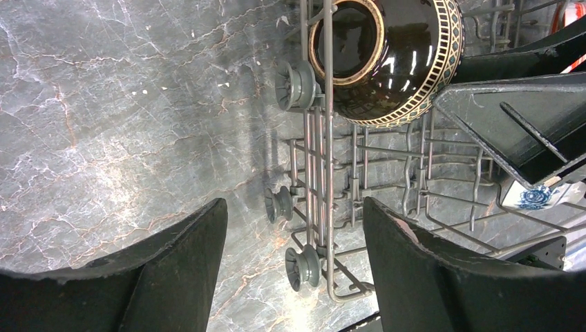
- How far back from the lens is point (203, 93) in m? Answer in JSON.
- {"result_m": 0.23}
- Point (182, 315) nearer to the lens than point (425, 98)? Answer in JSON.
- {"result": true}
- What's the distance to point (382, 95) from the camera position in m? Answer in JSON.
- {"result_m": 0.18}
